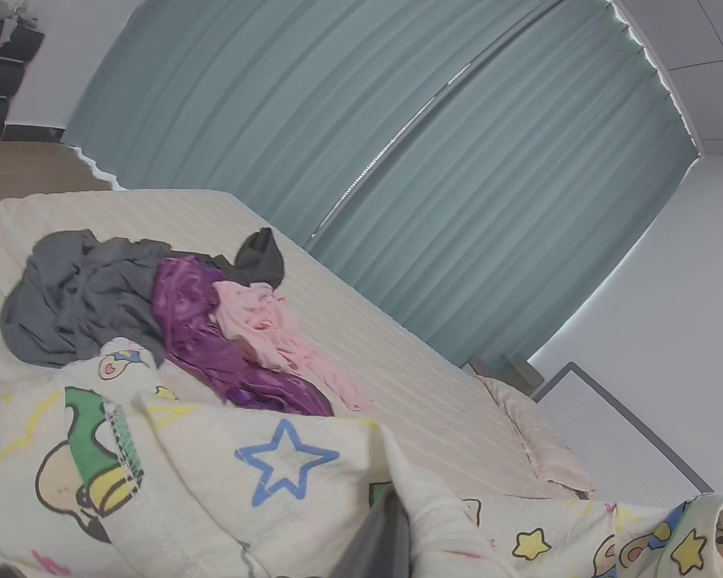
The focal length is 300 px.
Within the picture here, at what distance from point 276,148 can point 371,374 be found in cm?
123.8

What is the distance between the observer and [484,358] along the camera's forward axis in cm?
175.5

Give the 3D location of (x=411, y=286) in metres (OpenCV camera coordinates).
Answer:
(0.275, -0.017, 1.616)

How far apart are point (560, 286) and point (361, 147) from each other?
1.453 meters

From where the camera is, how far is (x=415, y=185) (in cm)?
146.5

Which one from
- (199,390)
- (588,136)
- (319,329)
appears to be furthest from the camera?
(588,136)

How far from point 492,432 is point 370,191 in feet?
4.009

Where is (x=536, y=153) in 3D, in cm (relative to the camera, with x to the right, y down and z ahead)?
(92.3, -78.4, 139.8)

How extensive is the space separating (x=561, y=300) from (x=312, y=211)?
5.316 feet

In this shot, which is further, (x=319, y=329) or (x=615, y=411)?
(x=615, y=411)

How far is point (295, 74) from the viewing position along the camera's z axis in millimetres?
1320

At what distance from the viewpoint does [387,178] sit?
1.453 metres

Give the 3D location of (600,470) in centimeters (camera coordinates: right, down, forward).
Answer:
(104.9, 79.1, 88.5)

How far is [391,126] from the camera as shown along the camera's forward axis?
1.382m

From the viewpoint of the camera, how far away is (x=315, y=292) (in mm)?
947

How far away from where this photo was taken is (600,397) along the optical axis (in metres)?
1.137

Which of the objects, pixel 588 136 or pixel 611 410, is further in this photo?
pixel 588 136

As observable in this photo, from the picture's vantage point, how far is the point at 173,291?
35.3 centimetres

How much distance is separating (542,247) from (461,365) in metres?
0.890

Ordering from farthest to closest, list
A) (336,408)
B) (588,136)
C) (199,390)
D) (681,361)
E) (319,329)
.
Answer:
(588,136) > (681,361) > (319,329) > (336,408) > (199,390)

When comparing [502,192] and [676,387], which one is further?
[502,192]

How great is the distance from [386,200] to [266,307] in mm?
1128

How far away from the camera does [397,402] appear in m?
0.669
